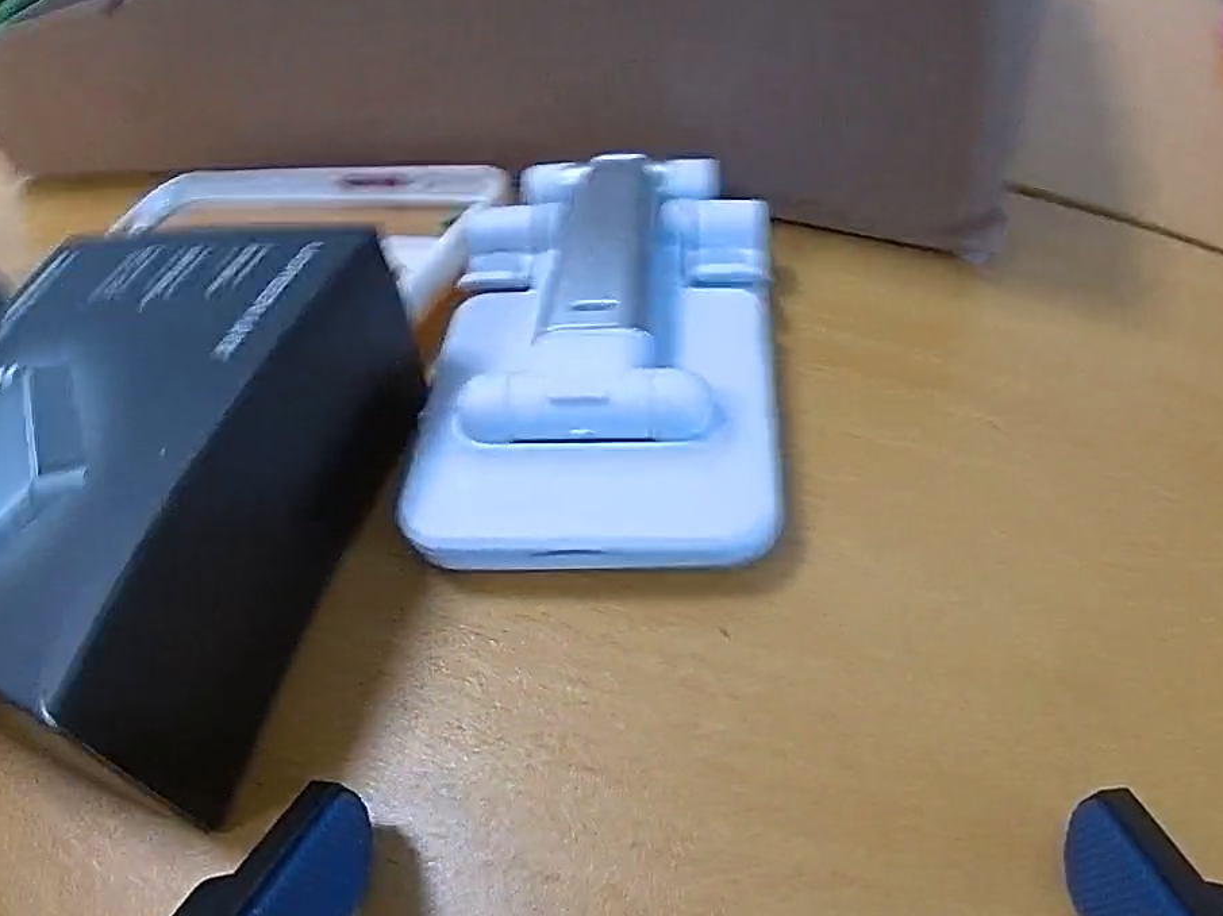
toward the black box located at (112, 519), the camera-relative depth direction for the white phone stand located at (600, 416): closer
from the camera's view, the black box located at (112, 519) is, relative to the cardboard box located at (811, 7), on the left.
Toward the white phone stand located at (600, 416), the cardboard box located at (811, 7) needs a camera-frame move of 3.7 cm left, 7.9 cm down and 0.4 cm forward.
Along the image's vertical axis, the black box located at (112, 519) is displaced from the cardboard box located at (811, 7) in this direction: down.
